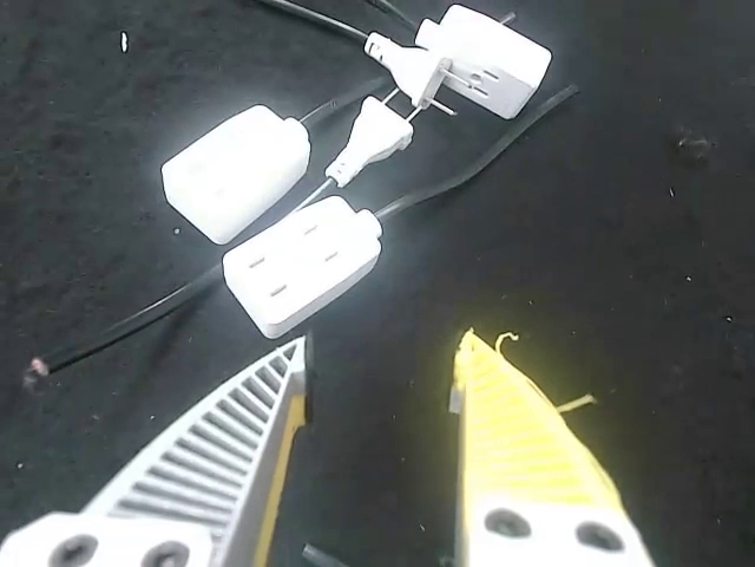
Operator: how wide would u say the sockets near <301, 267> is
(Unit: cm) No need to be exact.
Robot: My estimate is 3cm.
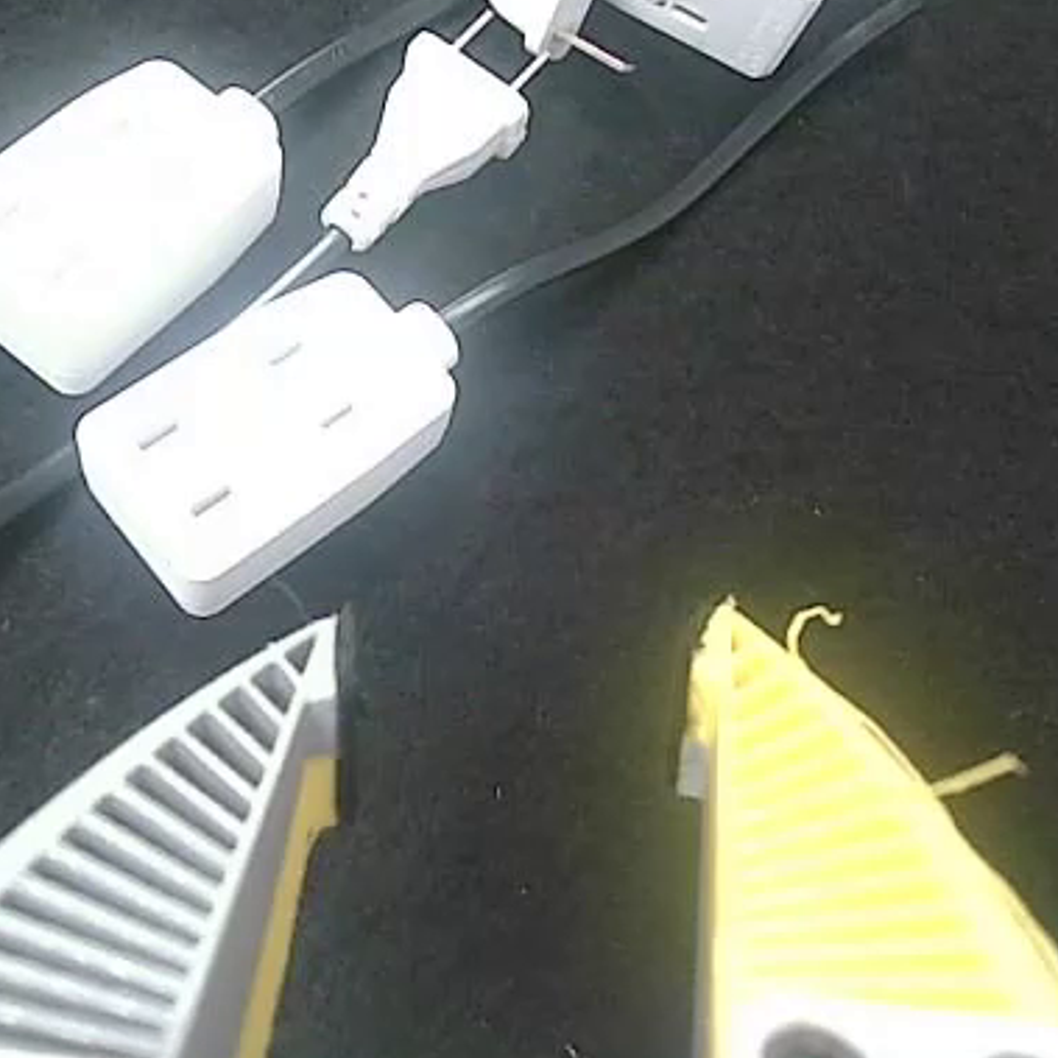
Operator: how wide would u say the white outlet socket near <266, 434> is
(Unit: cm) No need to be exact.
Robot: My estimate is 3cm.
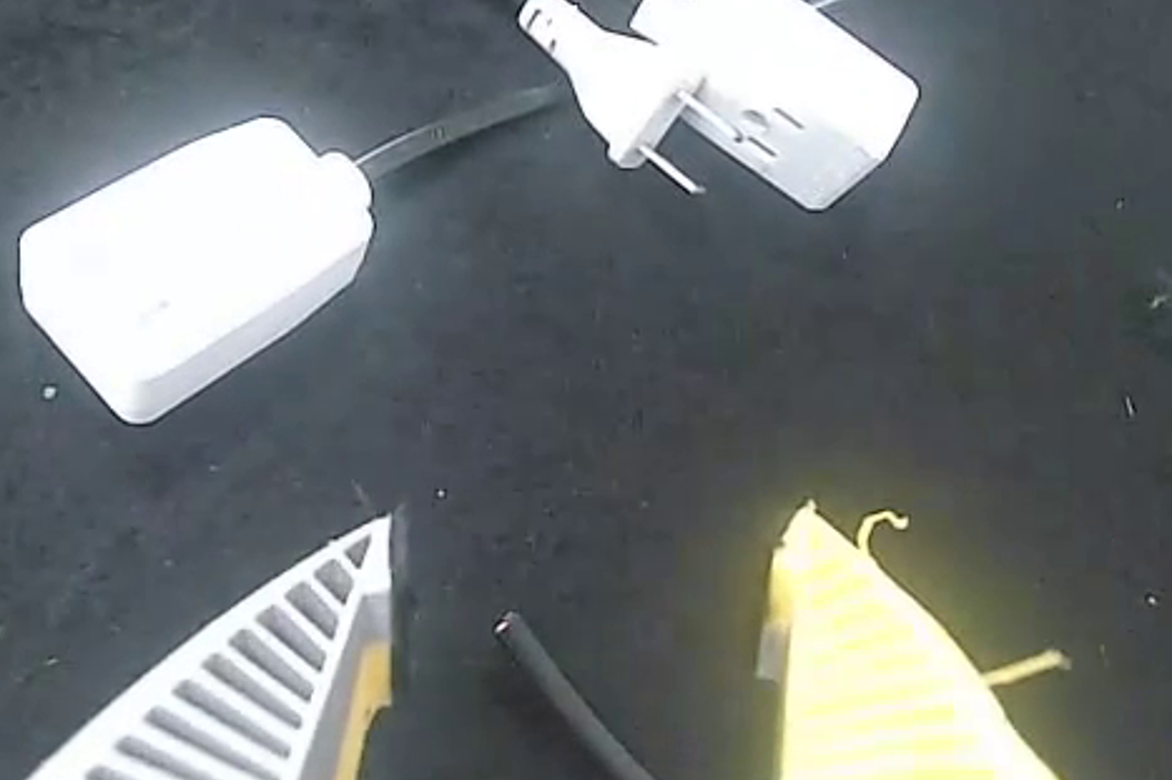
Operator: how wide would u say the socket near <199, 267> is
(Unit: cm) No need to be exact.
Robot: My estimate is 3cm.
